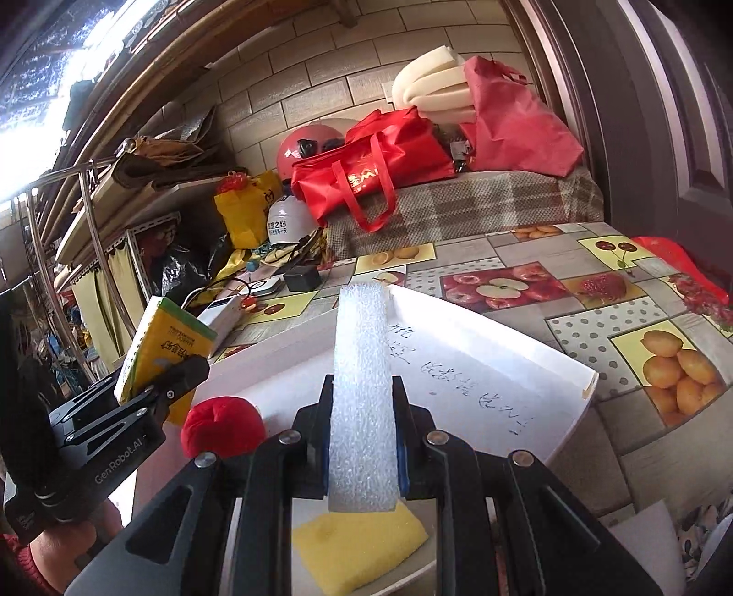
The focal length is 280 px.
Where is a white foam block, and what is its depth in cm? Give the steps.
Position in the image: (362, 399)
Endpoints: (333, 400), (391, 396)
Size in the image = sqrt((391 - 333)**2 + (400 - 396)**2) = 58 px
Real size ~ 1.8 cm
Depth = focal length * real size / size in the image = 280 * 1.8 / 58 = 8.7 cm
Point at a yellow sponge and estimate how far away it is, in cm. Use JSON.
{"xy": [358, 546], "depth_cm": 9.6}
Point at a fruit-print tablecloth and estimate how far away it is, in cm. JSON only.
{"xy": [595, 321], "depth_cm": 21.9}
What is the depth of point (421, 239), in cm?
67.8
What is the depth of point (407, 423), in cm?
7.7
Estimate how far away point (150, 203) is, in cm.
64.7
